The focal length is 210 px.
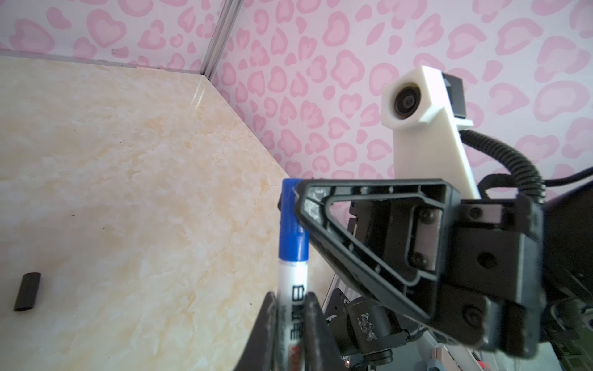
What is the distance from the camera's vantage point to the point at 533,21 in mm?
390

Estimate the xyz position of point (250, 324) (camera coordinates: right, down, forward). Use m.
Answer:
(-0.064, 0.220, 0.350)

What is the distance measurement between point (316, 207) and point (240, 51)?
2.411 ft

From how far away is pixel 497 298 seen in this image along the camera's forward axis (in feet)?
0.28

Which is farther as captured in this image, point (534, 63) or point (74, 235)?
point (534, 63)

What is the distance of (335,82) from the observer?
0.58 m

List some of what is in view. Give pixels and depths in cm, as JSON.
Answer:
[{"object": "blue pen cap", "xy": [291, 231], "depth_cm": 8.7}]

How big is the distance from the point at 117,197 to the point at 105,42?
1.249ft

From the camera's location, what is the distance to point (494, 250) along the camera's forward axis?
3.59 inches

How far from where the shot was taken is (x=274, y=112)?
2.267ft

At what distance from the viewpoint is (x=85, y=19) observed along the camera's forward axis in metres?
0.42

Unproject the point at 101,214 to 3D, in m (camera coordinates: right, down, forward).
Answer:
(-0.279, 0.042, 0.310)

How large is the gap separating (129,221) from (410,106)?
1.294 ft

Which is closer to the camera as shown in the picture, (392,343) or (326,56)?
(392,343)

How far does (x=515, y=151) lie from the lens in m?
0.12

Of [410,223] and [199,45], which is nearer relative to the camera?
[410,223]

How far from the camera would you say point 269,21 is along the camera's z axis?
23.81 inches

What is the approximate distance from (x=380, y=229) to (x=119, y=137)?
0.48 meters
